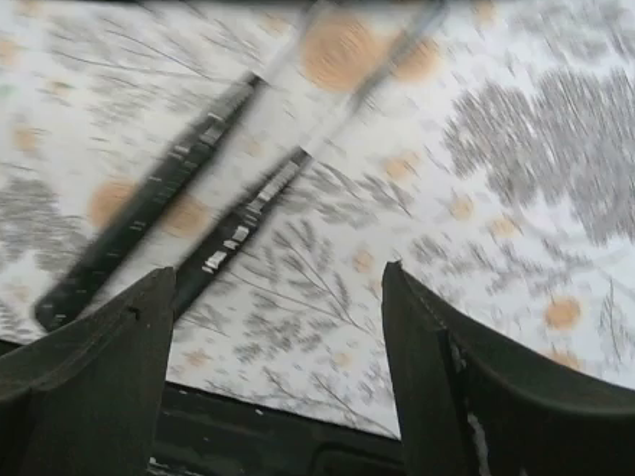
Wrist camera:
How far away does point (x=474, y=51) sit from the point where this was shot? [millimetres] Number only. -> 335
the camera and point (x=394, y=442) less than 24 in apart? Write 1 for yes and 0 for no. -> 1
